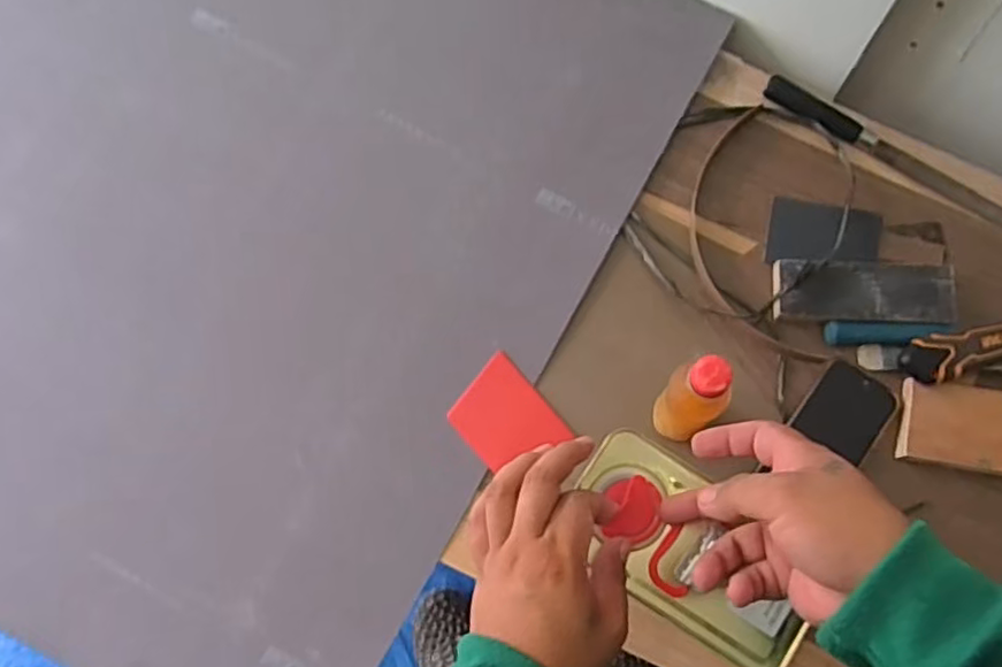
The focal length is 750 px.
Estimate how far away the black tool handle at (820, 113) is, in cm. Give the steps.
Endpoints: (766, 83), (861, 139)
Real size ≈ 11.4 cm
Size in pixels = √((861 - 766)² + (139 - 83)²) = 110 px
Distance = focal length × real size / size in pixels = 750 × 11.4 / 110 = 77.7 cm
